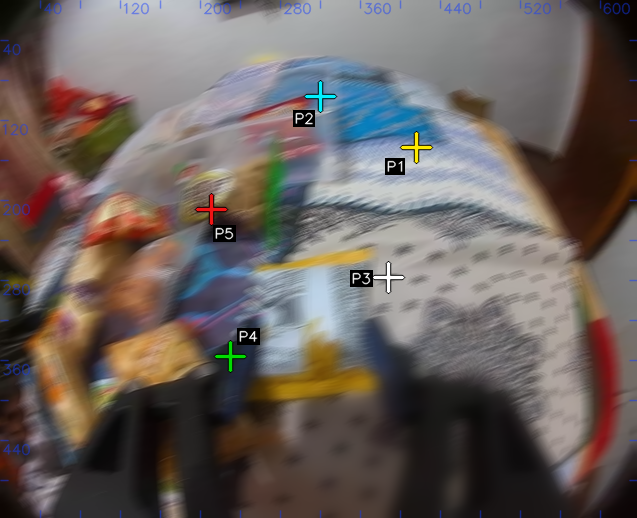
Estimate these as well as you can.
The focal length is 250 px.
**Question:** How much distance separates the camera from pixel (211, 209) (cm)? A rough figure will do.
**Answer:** roughly 15 cm

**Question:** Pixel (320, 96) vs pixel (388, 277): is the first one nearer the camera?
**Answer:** no

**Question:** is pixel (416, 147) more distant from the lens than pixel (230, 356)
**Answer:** yes

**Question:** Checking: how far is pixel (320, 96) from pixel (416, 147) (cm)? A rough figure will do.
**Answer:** roughly 18 cm

